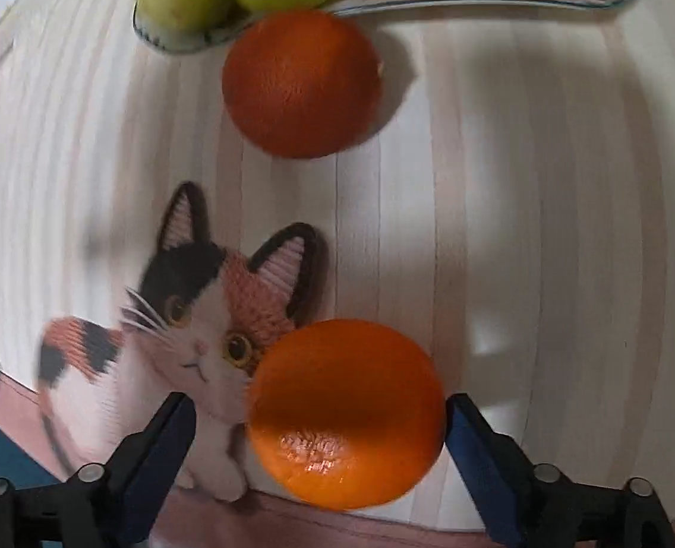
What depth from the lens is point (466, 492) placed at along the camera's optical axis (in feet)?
0.399

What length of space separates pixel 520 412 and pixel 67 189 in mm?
294

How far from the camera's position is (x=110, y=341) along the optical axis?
185 millimetres

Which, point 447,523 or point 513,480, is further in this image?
point 447,523

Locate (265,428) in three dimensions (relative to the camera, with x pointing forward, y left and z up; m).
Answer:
(0.098, 0.020, -0.045)

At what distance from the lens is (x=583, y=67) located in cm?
10.7

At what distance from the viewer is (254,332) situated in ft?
0.497

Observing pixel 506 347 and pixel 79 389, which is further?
pixel 79 389

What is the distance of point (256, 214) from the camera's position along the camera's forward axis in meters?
0.152

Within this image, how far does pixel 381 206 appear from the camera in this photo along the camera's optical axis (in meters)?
0.135

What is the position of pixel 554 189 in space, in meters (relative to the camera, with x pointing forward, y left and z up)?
(0.114, -0.078, 0.031)

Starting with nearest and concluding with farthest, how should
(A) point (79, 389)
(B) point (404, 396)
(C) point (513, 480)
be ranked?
(C) point (513, 480)
(B) point (404, 396)
(A) point (79, 389)

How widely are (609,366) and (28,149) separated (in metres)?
0.430

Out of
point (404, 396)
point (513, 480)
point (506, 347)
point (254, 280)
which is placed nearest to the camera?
point (513, 480)

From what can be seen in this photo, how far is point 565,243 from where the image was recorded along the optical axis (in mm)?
113

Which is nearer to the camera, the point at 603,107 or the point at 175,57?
the point at 603,107

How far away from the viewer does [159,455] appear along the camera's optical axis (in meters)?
0.077

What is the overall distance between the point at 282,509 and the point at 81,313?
17.3 cm

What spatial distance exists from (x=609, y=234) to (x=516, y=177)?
4.2 cm

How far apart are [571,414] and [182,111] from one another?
225 mm

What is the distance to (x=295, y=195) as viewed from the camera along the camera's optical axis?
5.74 inches

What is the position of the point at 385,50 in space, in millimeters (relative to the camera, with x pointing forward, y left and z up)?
(133, -21, 94)

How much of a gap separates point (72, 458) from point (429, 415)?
28.6 centimetres
